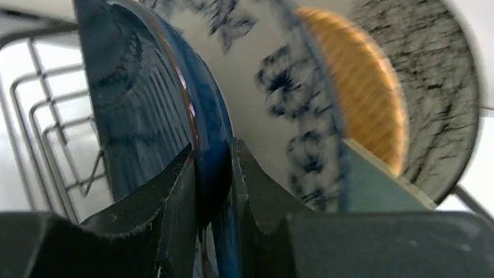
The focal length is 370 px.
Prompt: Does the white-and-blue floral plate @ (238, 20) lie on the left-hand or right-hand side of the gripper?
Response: right

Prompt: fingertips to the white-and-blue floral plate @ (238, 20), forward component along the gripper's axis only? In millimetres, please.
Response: 76mm

